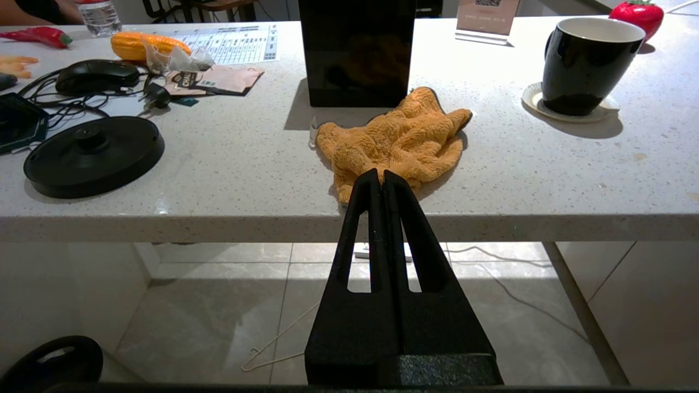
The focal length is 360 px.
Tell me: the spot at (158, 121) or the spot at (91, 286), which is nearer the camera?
The spot at (158, 121).
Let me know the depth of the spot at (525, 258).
134.4 cm.
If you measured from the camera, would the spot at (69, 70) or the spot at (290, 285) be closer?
The spot at (69, 70).
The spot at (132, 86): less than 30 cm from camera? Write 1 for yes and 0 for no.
0
